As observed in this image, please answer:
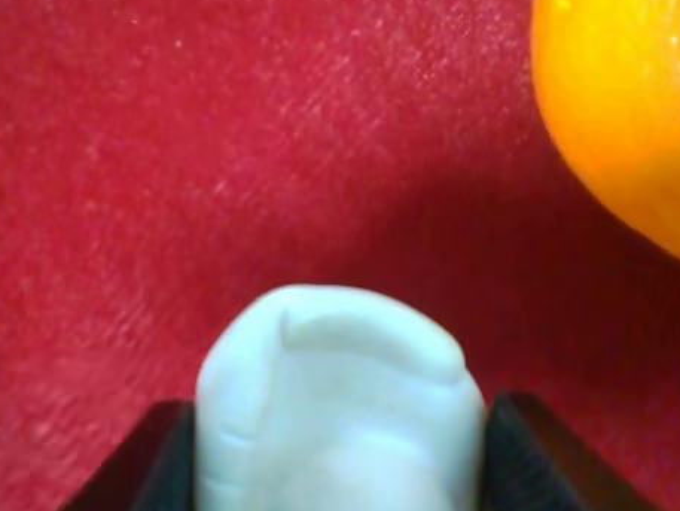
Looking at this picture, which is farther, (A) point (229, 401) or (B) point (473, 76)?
(B) point (473, 76)

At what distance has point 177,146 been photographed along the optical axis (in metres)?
0.164

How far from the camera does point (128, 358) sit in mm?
169

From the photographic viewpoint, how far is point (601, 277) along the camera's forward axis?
0.573ft

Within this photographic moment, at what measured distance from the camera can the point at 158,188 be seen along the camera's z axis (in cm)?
16.4

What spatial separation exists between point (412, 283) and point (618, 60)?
0.216 ft

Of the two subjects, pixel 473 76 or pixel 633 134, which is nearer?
pixel 633 134

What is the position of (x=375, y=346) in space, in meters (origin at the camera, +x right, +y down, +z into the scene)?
(0.004, 0.011, 0.109)

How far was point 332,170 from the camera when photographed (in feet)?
0.548

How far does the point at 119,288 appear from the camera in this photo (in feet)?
0.547

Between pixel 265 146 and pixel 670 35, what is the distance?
0.077 metres

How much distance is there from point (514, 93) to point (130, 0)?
7.2cm

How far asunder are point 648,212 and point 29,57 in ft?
0.352

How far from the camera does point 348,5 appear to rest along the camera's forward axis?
16.3 centimetres

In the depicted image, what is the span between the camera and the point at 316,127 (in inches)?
6.52

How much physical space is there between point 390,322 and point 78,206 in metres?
0.078

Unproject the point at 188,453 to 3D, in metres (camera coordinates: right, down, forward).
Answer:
(-0.018, 0.024, 0.109)

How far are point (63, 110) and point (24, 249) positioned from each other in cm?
2.6

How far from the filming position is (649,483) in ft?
0.327

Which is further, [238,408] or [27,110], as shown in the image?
[27,110]

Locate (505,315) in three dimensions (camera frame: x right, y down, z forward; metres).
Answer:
(0.032, 0.011, 0.174)
